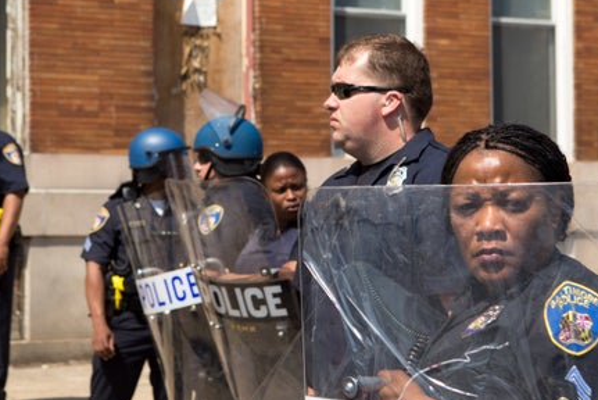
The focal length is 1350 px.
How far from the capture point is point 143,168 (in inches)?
254

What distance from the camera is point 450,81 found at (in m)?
12.8

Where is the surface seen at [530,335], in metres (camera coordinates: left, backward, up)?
(-0.41, -2.38, -0.24)

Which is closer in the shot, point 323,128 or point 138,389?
point 138,389

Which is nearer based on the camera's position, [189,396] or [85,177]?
[189,396]

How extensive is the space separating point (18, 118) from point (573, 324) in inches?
359

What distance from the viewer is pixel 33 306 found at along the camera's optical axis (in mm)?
10671

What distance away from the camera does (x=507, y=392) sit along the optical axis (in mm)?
2411

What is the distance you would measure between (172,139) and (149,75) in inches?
193

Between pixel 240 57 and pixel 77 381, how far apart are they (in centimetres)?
361

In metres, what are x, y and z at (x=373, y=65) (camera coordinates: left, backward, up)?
(-0.20, -3.64, 0.36)

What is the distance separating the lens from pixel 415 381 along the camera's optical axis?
8.20 ft

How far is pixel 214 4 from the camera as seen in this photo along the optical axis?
1191cm

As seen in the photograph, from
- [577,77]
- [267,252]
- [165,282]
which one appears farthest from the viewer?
[577,77]

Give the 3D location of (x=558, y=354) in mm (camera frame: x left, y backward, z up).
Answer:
(-451, -2359, -269)

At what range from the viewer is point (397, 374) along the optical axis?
2.54m

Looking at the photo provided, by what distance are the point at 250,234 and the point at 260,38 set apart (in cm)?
705

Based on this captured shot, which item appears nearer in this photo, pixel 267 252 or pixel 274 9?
pixel 267 252

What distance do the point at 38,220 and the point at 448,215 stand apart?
855 centimetres

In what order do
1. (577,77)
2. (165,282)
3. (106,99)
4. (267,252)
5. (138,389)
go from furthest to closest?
(577,77)
(106,99)
(138,389)
(165,282)
(267,252)

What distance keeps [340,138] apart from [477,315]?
4.41 feet

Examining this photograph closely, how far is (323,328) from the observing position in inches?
107

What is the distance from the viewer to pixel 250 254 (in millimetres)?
4859
